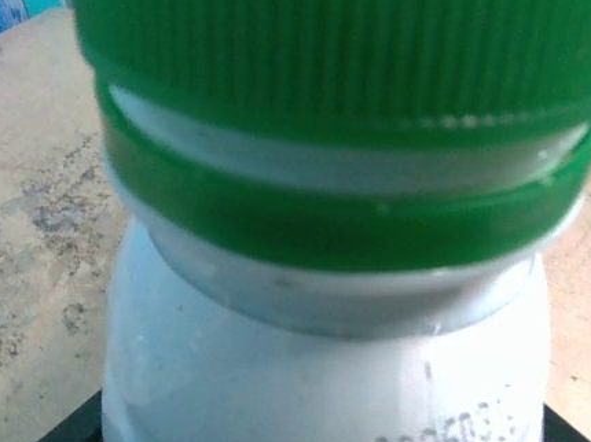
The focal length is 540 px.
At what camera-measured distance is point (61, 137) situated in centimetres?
42.0

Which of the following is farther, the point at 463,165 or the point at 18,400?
the point at 18,400

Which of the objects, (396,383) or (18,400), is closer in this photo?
(396,383)

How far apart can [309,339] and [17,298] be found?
27.6cm

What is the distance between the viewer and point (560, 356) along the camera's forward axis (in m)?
0.243

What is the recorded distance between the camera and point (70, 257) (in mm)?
311

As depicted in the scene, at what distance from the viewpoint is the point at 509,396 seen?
0.205 ft

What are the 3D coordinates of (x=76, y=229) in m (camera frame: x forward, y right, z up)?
(0.330, -0.134, -0.005)

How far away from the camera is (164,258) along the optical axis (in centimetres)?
6.3

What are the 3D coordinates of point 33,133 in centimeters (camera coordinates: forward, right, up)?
(42.6, -20.8, 6.9)

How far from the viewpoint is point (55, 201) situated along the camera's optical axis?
1.162 feet

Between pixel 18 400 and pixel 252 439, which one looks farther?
pixel 18 400

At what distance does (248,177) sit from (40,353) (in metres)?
0.245

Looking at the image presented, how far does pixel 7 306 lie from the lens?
0.929ft

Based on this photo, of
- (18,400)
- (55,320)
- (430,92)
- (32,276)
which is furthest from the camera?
(32,276)

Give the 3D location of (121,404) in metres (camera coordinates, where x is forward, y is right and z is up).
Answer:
(0.067, -0.021, -0.022)

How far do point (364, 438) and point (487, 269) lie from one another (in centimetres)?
2.3

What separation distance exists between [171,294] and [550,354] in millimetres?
228

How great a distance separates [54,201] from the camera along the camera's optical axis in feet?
1.163

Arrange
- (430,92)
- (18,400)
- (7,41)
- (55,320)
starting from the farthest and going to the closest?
(7,41) > (55,320) > (18,400) > (430,92)

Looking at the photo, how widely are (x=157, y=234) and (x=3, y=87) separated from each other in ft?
1.711

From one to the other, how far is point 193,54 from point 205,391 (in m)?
0.035

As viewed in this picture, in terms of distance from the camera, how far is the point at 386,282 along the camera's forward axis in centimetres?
5.6
